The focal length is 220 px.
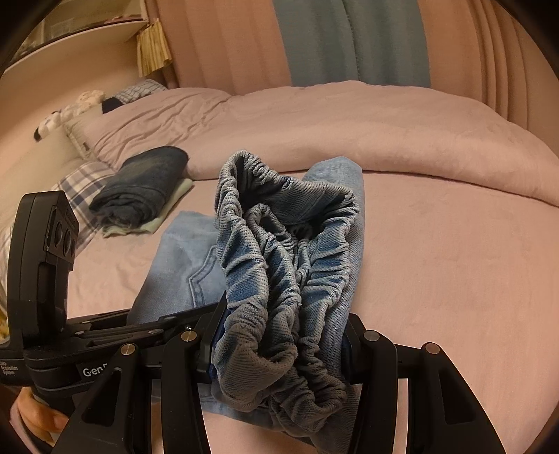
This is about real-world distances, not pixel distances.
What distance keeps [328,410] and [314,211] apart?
0.338 ft

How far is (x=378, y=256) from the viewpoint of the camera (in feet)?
0.771

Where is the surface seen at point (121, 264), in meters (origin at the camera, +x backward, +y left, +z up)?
(-0.330, 0.304, -0.050)

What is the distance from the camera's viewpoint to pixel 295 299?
0.313ft

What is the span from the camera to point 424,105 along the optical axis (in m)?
0.484

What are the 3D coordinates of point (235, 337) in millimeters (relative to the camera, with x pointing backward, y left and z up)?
(-74, 17, -37)

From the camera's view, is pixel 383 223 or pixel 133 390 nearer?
pixel 133 390

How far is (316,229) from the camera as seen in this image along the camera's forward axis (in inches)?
4.64

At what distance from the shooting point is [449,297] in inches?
6.66

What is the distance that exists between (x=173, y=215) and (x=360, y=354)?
17.16 inches

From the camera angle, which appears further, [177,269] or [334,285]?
[177,269]

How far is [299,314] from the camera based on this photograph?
0.314 ft

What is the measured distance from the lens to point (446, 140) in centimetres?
28.5

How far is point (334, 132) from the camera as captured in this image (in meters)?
0.366

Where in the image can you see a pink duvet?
[349,115]

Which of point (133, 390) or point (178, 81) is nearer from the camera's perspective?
point (133, 390)

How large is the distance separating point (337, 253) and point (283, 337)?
0.047 metres

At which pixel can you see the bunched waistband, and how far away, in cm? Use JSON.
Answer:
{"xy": [287, 244], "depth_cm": 11.3}

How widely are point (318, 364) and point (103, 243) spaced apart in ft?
1.857
